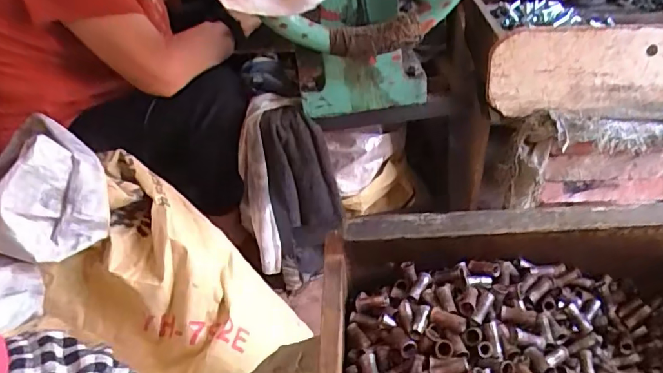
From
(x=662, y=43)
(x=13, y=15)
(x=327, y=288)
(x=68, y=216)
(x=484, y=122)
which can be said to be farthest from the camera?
(x=484, y=122)

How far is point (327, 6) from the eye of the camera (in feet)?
2.271

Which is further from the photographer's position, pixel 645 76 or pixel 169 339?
pixel 645 76

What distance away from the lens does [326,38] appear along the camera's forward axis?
0.696m

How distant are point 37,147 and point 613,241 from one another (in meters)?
0.621

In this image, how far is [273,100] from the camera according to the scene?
0.858 metres

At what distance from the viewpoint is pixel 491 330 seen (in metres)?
0.350

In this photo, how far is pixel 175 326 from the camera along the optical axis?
65.8 cm

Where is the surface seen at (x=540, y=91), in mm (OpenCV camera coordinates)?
(341, -156, 780)

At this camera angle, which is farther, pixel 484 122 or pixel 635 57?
pixel 484 122

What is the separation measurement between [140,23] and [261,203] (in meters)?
0.348

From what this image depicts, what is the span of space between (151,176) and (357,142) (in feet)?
1.245

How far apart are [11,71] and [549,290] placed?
871 mm

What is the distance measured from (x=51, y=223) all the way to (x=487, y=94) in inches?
25.04

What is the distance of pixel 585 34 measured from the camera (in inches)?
28.76

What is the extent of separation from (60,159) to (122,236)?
0.410 feet

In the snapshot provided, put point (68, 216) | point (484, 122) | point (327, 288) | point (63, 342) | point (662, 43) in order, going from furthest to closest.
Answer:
point (484, 122)
point (662, 43)
point (68, 216)
point (327, 288)
point (63, 342)

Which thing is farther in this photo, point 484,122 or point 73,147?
point 484,122

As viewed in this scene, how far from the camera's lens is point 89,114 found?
2.924ft

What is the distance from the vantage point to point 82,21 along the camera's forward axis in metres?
0.790

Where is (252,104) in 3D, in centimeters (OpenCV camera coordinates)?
(-13.0, -14.0, 85.5)

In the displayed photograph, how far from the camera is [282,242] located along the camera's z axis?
99.6 cm

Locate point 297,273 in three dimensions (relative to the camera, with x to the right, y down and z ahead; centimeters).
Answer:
(-6.5, 17.5, 104.0)
